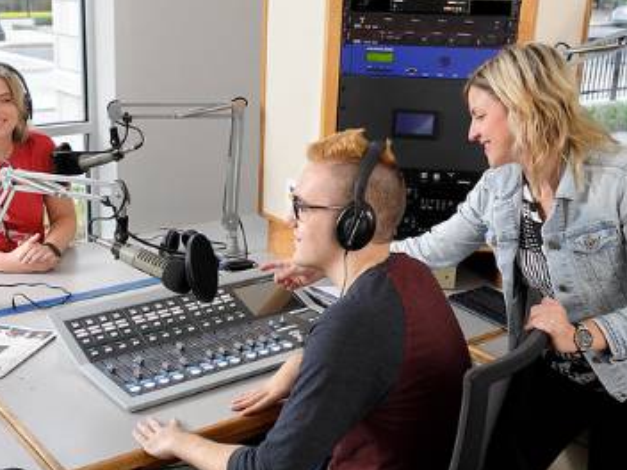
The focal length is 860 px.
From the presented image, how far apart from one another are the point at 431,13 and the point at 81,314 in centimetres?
132

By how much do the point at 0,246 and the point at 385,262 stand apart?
1484 mm

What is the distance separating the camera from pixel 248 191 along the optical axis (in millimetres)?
4250

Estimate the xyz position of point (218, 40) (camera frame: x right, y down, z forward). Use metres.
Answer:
(-0.44, -0.89, 3.90)

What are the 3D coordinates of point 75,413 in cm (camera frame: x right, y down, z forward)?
(-45, 34, 160)

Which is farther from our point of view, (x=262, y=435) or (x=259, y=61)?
(x=259, y=61)

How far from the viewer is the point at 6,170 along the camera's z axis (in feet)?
5.91

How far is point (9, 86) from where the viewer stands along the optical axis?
97.2 inches

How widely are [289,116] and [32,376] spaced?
131cm

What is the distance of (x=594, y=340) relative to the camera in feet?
5.33

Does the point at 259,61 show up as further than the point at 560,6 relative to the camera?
Yes

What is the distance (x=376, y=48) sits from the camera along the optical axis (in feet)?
8.36

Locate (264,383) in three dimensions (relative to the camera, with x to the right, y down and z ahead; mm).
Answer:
(-101, 304, 1751)

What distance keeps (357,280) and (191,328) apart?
579 millimetres

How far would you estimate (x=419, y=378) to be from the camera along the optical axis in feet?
4.62

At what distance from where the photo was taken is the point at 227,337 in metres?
1.89

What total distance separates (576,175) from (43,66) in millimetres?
2852

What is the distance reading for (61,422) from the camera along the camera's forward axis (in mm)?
1561

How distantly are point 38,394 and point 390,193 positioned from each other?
0.80 metres

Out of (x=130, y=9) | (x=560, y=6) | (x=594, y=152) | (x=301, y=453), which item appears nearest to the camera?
(x=301, y=453)

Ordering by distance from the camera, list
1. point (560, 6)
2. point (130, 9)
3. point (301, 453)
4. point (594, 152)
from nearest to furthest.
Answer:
1. point (301, 453)
2. point (594, 152)
3. point (560, 6)
4. point (130, 9)

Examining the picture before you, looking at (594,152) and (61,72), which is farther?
(61,72)

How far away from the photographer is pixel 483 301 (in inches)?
92.4
